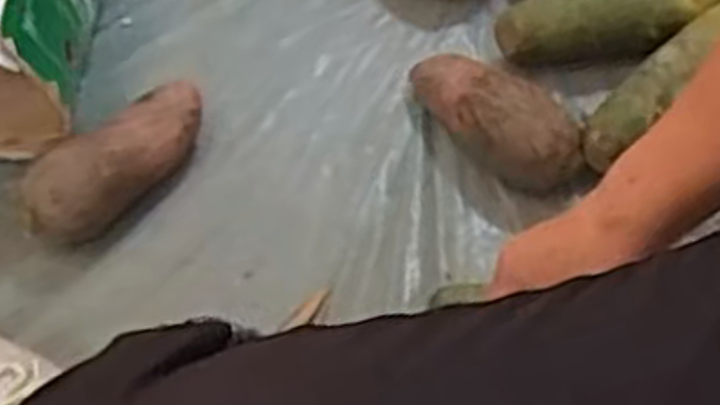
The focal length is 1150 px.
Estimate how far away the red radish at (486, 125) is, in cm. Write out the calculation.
Opposite edges: (427, 57), (577, 180)
Physical size ≈ 13.5 cm
Apparent size = √((577 - 427)² + (180 - 57)²) = 194 px
Distance from the camera = focal length · physical size / apparent size = 1150 · 13.5 / 194 = 80.0 cm
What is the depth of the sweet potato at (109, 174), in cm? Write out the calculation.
Opposite edges: (25, 217), (201, 111)
Physical size ≈ 13.9 cm
Apparent size = √((201 - 25)² + (217 - 111)²) = 205 px
Distance from the camera = focal length · physical size / apparent size = 1150 · 13.9 / 205 = 78.0 cm
